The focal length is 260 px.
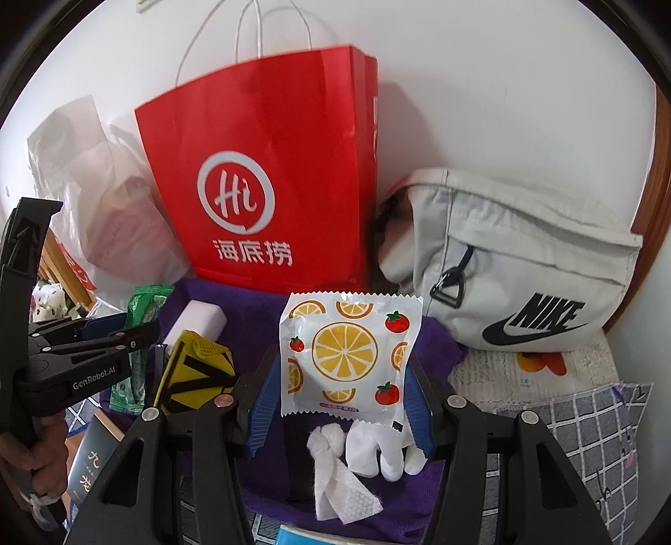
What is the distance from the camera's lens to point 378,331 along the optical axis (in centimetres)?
10.7

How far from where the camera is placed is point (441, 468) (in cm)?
14.9

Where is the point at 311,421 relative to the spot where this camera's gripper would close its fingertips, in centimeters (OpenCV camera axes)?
(-2.8, 8.7, 8.2)

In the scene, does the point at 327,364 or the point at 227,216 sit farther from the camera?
the point at 227,216

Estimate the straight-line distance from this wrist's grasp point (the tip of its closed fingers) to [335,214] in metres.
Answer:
0.13

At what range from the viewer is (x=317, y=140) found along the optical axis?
0.17 meters

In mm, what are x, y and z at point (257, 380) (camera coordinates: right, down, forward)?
(-29, 33, 83)

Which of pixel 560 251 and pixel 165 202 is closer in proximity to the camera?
pixel 560 251

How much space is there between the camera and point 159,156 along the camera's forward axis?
0.632 ft

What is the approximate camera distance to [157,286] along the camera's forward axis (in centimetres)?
19.6

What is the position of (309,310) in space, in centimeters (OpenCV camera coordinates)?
(-1.4, 1.1, 11.4)

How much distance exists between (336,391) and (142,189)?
39.5cm

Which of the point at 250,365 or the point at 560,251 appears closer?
the point at 560,251

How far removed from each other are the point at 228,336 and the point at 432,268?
0.24 m

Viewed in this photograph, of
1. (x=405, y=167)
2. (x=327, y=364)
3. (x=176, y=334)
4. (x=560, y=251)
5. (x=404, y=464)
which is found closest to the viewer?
(x=327, y=364)

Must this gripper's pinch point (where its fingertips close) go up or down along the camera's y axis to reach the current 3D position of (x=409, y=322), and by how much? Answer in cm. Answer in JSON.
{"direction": "up", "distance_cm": 2.1}

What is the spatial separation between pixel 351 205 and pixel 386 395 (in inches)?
6.04

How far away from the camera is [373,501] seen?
13.1 cm

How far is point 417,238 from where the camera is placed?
23.1 cm

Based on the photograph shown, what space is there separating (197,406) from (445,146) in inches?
15.14

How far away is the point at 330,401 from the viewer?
0.11 meters

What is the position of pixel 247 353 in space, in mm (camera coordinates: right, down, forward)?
(-103, 76, 267)

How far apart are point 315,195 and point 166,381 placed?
219 millimetres

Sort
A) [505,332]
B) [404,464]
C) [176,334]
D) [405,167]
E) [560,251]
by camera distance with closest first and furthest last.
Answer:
[404,464] < [560,251] < [505,332] < [176,334] < [405,167]

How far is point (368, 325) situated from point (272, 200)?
0.15 m

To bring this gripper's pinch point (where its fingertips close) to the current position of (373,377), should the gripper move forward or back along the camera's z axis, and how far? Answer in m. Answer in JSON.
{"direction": "back", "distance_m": 0.025}

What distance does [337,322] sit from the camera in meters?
0.11
